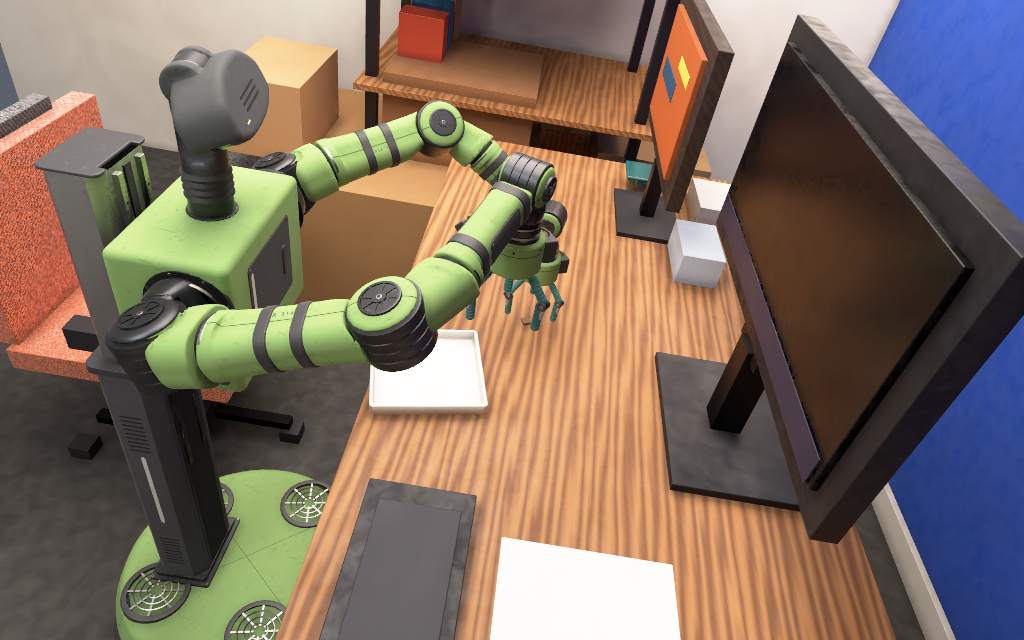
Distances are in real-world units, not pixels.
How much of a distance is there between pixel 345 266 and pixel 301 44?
83.9cm

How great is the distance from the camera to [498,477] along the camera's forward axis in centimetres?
116.4

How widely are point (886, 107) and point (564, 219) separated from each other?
599 mm

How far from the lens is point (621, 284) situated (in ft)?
5.503

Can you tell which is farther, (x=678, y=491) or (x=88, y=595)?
(x=88, y=595)

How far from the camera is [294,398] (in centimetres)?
221.9

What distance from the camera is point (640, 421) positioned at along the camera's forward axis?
51.92 inches

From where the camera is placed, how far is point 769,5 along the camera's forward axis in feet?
8.833

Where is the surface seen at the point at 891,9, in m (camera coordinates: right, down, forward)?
(1.514, -1.239, 2.662)

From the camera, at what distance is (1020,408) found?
1.706 metres

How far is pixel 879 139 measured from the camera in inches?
34.21

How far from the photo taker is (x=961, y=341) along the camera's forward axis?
0.656 m

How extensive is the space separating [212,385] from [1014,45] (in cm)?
233.6

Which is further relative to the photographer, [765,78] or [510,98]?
[765,78]

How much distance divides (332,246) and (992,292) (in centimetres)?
206.7

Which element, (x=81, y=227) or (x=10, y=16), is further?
(x=10, y=16)

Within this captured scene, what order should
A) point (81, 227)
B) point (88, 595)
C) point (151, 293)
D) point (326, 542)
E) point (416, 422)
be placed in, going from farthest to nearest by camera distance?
point (88, 595), point (416, 422), point (326, 542), point (81, 227), point (151, 293)

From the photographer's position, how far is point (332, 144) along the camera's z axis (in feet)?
3.801

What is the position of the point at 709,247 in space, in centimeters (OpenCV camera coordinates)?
(50.7, -18.6, 171.4)

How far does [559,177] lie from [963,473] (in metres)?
1.432

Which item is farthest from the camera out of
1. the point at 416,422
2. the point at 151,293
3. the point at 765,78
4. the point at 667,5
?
the point at 765,78

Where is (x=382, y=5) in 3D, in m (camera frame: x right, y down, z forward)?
(-0.548, -1.331, 2.825)

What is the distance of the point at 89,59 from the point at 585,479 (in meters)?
3.189
